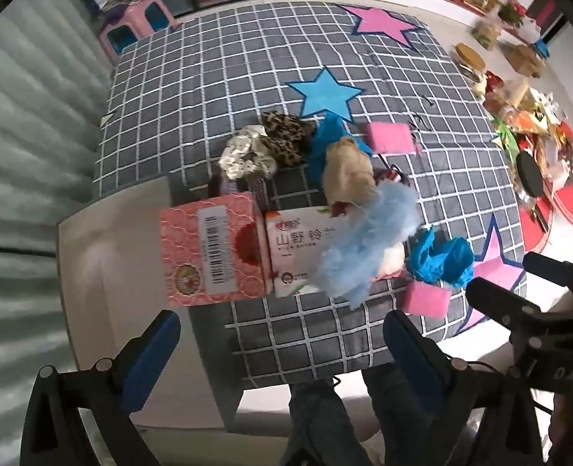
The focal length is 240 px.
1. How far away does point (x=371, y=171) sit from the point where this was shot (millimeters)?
270
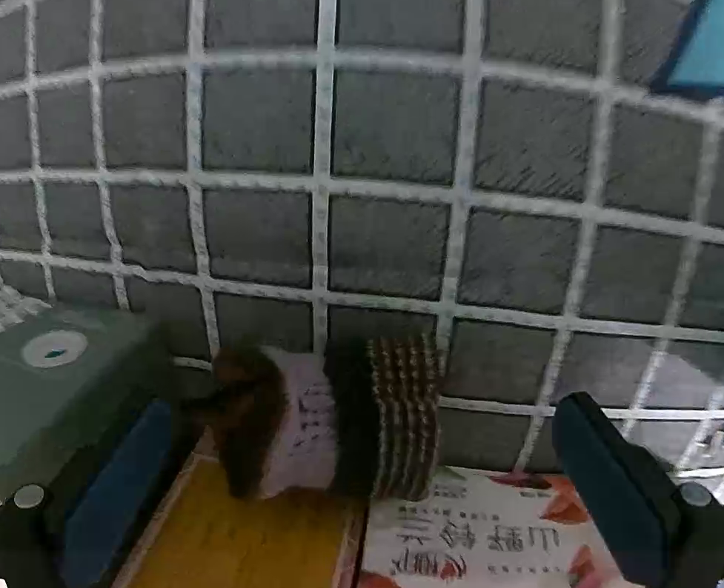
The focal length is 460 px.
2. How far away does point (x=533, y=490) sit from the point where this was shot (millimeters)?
167
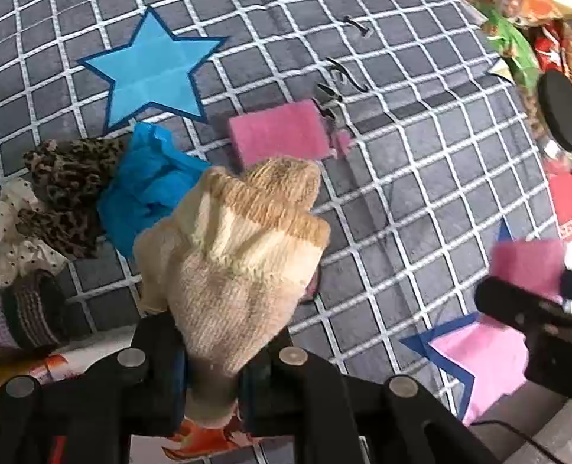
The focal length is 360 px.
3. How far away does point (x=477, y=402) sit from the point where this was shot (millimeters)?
297
